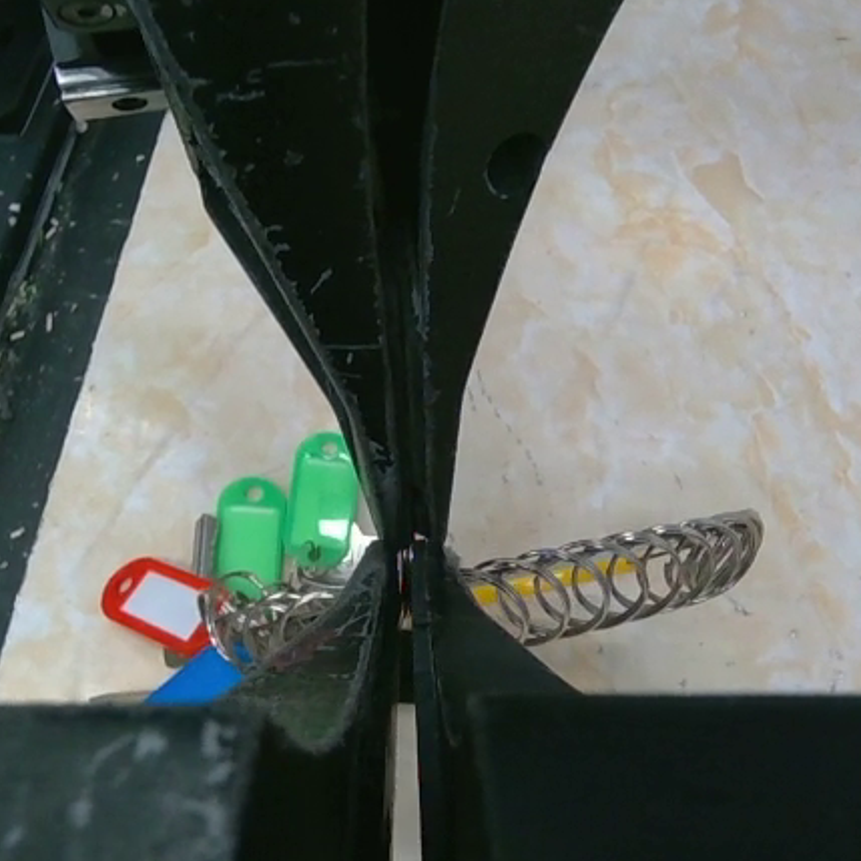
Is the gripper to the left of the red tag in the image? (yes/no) No
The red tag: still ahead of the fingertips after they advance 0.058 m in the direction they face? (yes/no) No
